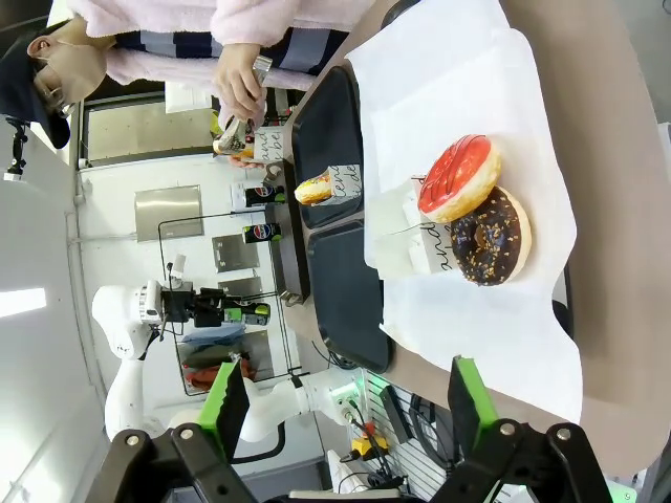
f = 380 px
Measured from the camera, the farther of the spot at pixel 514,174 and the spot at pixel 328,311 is the spot at pixel 328,311.
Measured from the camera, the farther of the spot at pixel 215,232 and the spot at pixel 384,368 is the spot at pixel 215,232.
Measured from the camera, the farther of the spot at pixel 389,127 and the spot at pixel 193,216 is the spot at pixel 193,216.
